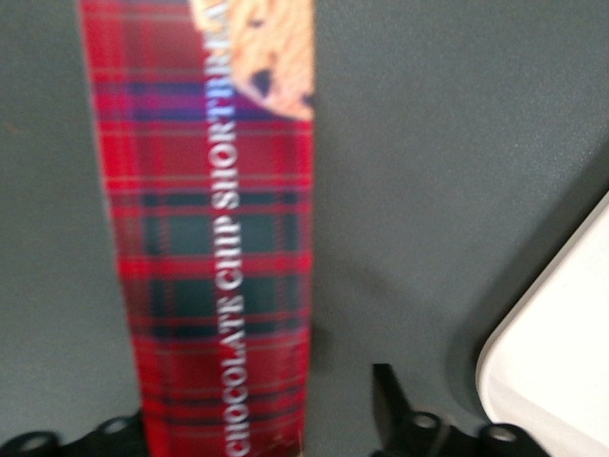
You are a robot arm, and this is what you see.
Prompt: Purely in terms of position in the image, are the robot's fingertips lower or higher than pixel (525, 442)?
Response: Higher.

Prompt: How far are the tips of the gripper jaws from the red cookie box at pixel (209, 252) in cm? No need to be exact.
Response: About 9 cm.

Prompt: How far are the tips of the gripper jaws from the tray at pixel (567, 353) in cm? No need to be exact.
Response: About 13 cm.

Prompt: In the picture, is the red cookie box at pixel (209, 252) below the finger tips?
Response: No.

